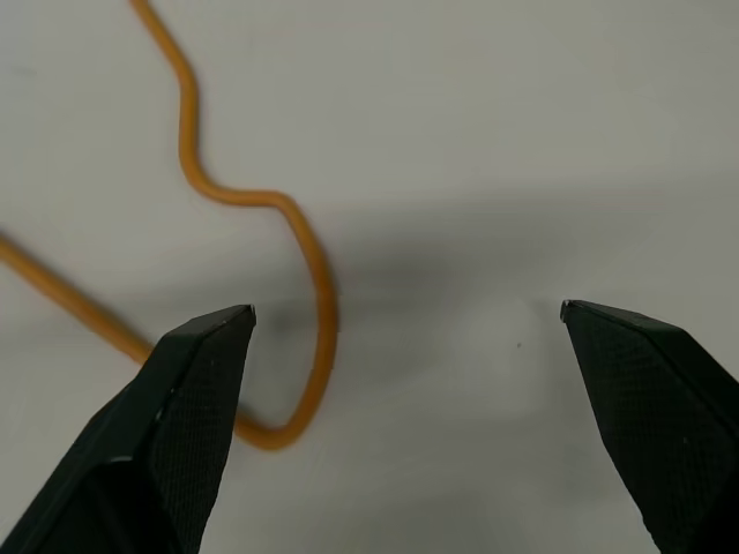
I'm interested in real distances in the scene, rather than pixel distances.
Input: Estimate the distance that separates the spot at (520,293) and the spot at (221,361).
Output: 76mm
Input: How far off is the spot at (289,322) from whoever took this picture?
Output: 111mm
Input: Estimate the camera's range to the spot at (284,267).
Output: 114mm
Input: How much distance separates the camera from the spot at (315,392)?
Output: 106mm
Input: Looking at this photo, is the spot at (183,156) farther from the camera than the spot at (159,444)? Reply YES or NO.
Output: YES
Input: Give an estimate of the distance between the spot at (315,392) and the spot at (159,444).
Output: 49mm
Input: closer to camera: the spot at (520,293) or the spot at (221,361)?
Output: the spot at (221,361)
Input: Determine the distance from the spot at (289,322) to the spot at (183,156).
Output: 53mm
